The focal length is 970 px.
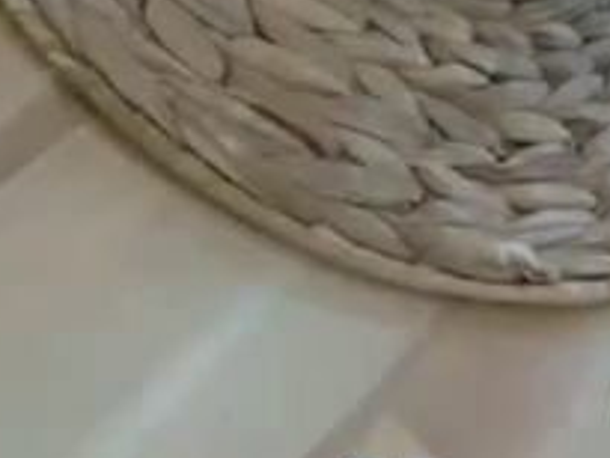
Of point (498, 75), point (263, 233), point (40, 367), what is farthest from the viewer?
point (498, 75)

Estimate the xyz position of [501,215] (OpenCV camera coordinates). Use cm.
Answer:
(6.2, -0.4, 30.7)

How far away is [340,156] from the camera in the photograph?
29.4cm

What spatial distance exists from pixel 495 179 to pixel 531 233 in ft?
0.067

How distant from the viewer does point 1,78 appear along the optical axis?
26.9 cm

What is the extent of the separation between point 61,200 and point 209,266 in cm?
4.3

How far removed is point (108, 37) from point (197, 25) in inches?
1.09

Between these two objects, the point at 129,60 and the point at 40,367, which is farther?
the point at 129,60

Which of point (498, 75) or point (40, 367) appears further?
point (498, 75)

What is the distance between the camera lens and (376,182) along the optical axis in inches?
11.53

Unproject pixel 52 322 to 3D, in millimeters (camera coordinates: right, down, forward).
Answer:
(-64, 24, 240)

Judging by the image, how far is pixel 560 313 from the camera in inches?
12.03

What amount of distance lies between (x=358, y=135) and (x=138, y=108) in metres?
0.067

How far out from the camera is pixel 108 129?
0.896ft

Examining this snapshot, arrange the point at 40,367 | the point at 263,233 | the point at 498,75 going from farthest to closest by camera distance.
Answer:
the point at 498,75 > the point at 263,233 > the point at 40,367

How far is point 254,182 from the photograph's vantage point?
0.276 meters

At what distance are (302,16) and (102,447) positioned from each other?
0.149 m

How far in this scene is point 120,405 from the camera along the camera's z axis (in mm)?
238

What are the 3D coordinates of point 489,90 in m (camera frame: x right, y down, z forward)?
(0.061, -0.045, 0.327)

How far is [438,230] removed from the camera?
0.968 feet

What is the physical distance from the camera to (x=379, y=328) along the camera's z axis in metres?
0.278

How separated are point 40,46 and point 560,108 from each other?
0.569 feet
